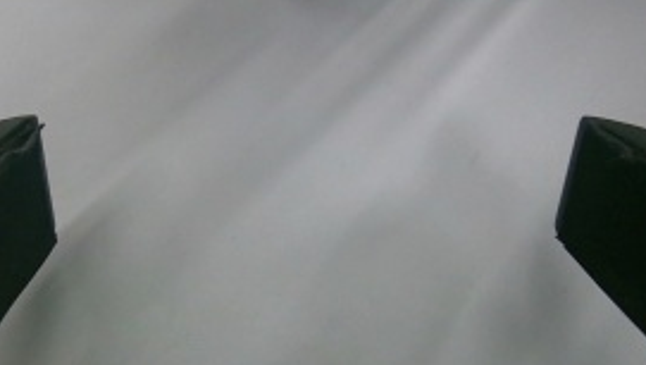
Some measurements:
Prompt: is the camera less than 10 centimetres away from the spot at 632,180
Answer yes or no.
Response: Yes

Prompt: What is the range offset of the spot at 201,192 behind the spot at 573,254 in centimetres?
Response: Estimated 2.2 centimetres.

Prompt: Which object lies further away from the lens, the spot at 120,189 or the spot at 377,77?
Response: The spot at 377,77, by depth.

Prompt: How far away from the viewer does the spot at 342,75 sit in centimetres?
Response: Depth: 13.1 centimetres.

Prompt: depth of the spot at 129,335
[centimetres]
Response: The spot at 129,335 sits about 10.0 centimetres away.

